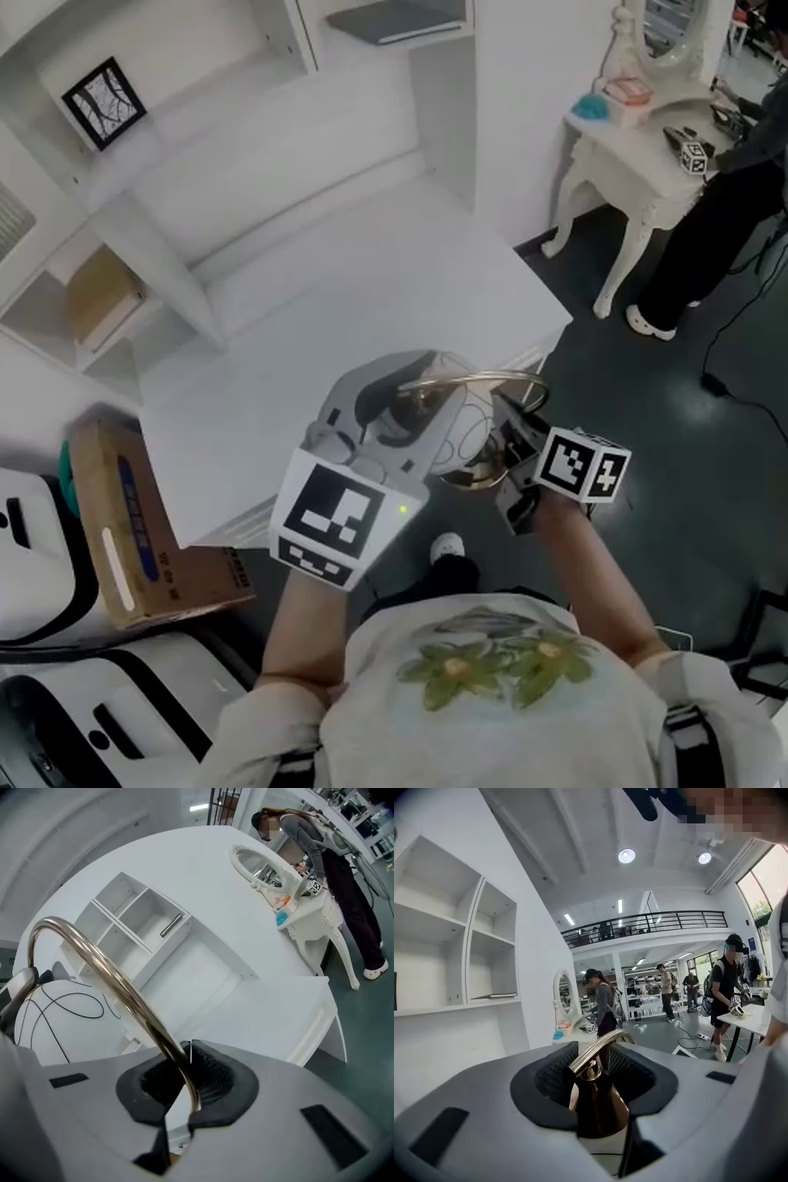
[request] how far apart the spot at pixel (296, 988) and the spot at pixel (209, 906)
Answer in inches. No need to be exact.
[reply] 32 inches.
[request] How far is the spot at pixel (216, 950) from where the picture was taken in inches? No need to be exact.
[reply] 30 inches.
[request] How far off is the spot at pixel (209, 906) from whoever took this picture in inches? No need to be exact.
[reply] 31 inches.
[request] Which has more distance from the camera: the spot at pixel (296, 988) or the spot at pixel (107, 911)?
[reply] The spot at pixel (107, 911).
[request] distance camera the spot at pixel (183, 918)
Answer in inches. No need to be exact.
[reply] 22 inches.
